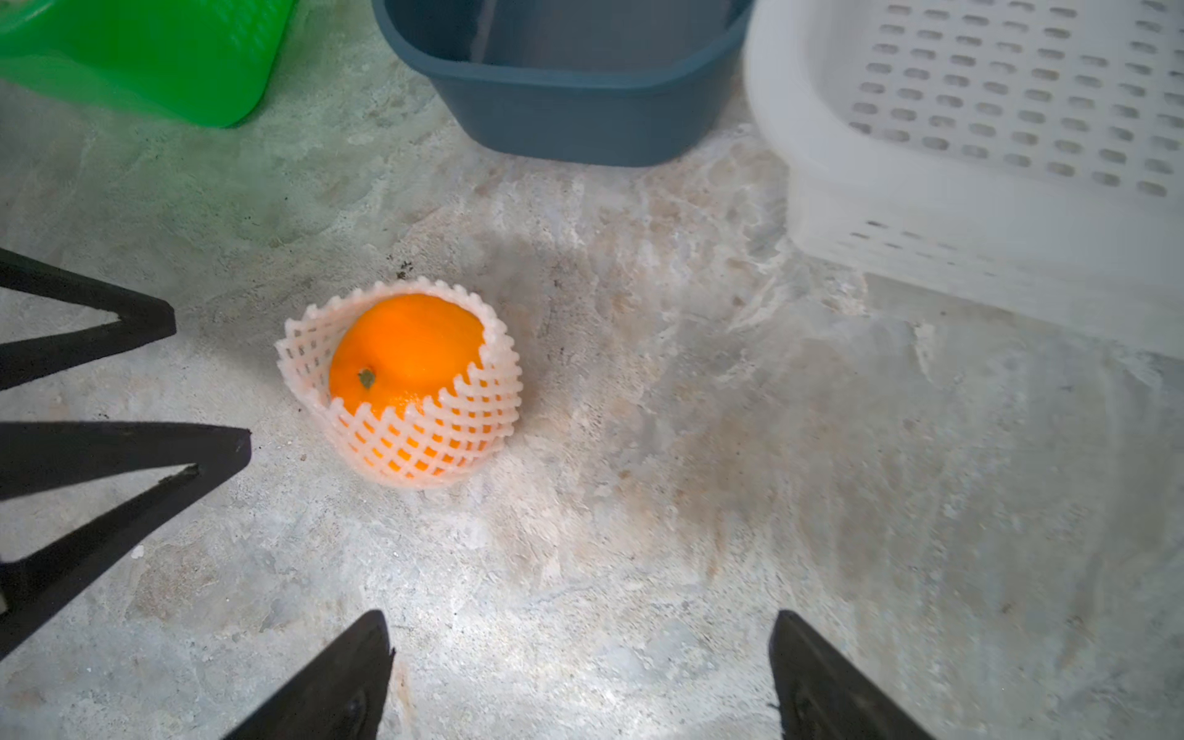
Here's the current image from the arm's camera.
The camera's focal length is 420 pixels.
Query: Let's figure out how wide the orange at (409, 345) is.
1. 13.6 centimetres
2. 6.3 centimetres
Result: 2. 6.3 centimetres
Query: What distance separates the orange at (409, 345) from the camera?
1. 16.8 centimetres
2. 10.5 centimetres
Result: 1. 16.8 centimetres
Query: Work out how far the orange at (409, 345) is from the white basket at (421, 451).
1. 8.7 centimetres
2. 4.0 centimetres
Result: 2. 4.0 centimetres
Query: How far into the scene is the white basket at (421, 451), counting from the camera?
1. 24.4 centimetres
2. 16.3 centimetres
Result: 2. 16.3 centimetres
